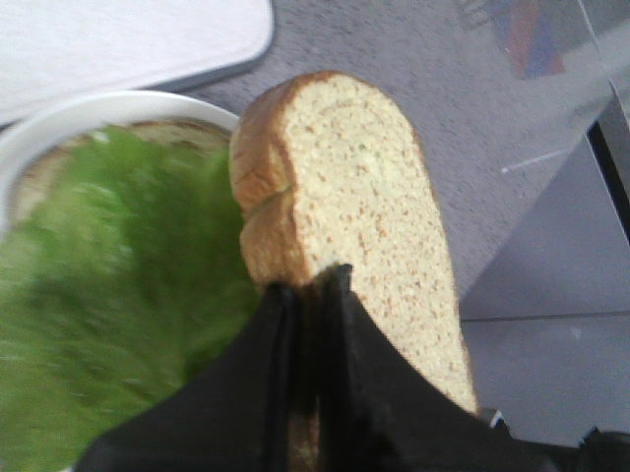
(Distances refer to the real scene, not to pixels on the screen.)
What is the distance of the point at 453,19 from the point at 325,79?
0.358 meters

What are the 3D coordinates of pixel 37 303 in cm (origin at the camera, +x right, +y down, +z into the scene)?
(-8.7, 2.8, 15.2)

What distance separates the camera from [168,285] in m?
0.170

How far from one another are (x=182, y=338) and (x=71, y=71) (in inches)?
4.51

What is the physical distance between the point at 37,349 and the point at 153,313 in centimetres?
3.5

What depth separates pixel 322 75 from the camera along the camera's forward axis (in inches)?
5.64

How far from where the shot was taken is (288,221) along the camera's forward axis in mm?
119

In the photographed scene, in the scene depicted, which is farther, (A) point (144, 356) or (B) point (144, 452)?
(A) point (144, 356)

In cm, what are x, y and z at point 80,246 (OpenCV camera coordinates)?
(-7.7, 1.0, 15.8)

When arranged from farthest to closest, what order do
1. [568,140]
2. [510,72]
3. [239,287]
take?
[568,140]
[510,72]
[239,287]

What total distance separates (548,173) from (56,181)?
0.496m

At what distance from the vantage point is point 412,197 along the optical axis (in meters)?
0.172

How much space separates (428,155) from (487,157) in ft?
0.312

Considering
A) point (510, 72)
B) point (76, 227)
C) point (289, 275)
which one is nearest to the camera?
point (289, 275)

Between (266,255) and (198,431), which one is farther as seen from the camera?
(266,255)

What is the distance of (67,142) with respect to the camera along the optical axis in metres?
0.172

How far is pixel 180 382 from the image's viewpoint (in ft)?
0.532

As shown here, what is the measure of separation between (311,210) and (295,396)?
45mm

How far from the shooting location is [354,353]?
87 millimetres

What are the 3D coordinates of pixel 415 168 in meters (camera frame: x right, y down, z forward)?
(0.037, -0.017, 0.177)

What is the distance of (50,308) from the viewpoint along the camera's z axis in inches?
6.03

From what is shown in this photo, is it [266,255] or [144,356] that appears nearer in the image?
[266,255]

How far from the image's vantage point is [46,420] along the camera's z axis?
5.82 inches
